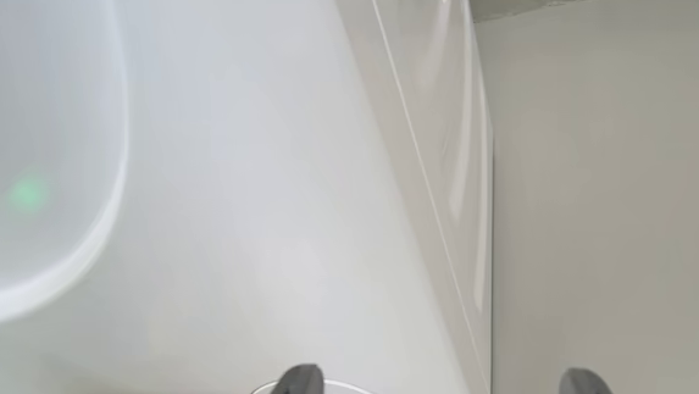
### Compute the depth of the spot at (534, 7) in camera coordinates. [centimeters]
approximately 92 cm

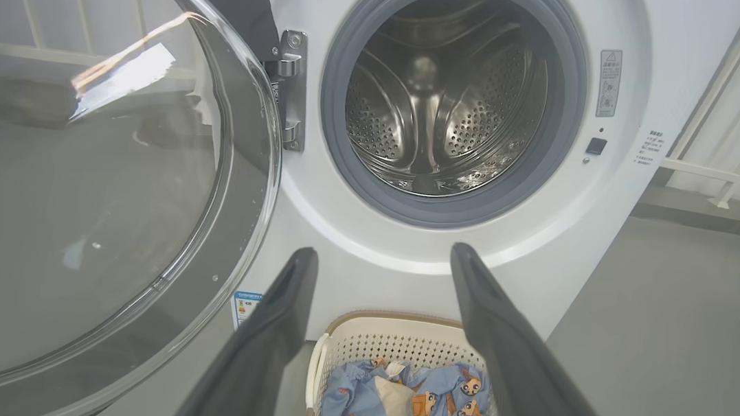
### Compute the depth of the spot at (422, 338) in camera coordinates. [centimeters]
approximately 58 cm

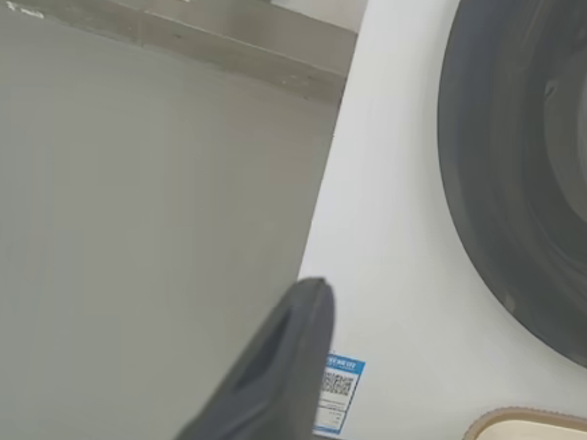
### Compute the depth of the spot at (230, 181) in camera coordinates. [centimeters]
approximately 101 cm

